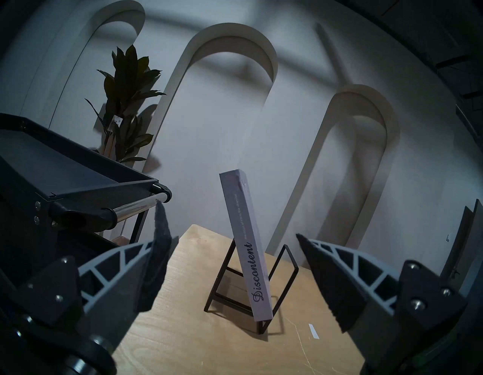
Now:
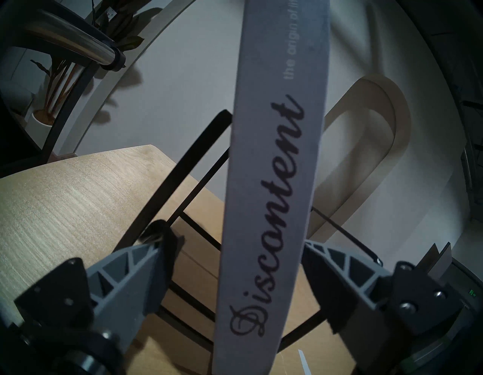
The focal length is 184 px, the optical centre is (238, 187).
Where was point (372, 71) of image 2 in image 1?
[341, 85]
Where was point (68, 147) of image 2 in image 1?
[116, 232]
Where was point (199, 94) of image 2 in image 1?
[208, 160]
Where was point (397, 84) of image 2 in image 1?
[368, 84]
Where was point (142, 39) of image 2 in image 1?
[152, 135]
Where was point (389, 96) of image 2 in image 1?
[366, 97]
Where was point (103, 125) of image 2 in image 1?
hidden
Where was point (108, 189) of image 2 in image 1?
[187, 263]
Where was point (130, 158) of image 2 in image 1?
[187, 241]
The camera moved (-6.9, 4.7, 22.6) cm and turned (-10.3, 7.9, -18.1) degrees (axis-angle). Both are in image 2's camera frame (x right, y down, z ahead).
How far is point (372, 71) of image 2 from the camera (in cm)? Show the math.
Match in image 1: (341, 85)
Lens distortion: too large to triangulate
Depth by eye ~ 119.2 cm
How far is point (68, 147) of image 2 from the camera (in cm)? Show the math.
Match in image 1: (116, 232)
Lens distortion: too large to triangulate
Depth by eye ~ 120.6 cm
